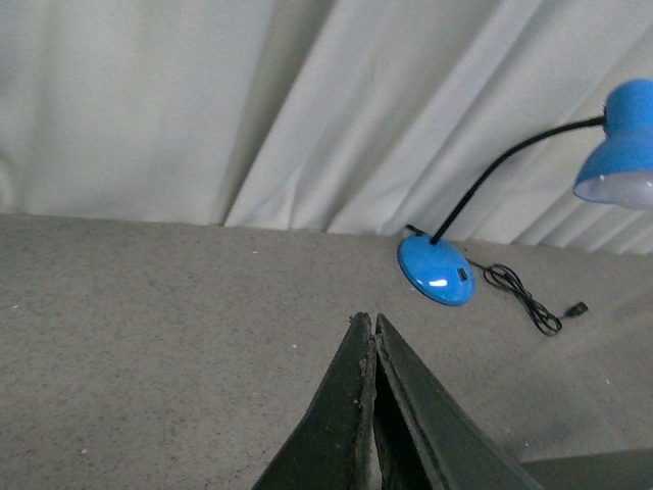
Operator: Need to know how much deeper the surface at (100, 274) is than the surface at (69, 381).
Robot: about 81 mm
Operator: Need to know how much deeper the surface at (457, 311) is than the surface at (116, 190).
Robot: about 181 mm
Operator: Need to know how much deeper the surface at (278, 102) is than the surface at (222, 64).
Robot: about 66 mm
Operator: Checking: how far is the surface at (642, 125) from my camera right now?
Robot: about 425 mm
